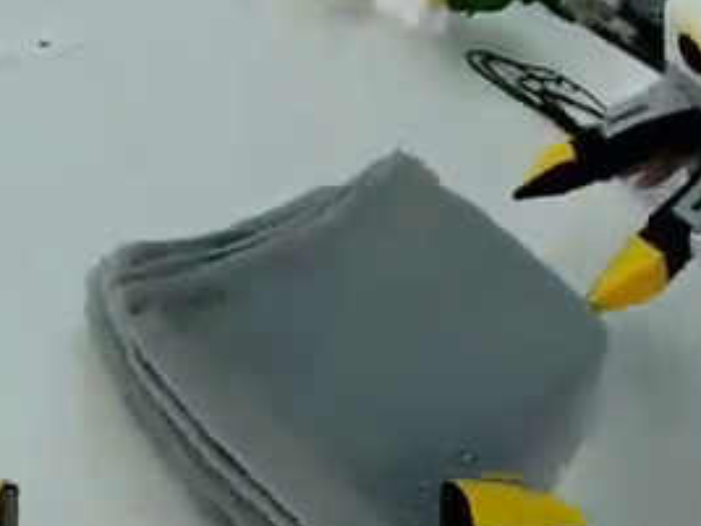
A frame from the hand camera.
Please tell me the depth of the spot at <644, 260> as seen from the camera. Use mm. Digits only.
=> 248
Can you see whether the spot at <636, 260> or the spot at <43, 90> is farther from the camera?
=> spot at <43, 90>
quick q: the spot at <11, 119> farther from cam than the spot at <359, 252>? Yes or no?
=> yes
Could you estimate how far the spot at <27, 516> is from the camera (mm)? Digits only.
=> 148
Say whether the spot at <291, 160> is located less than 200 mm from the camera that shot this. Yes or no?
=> no
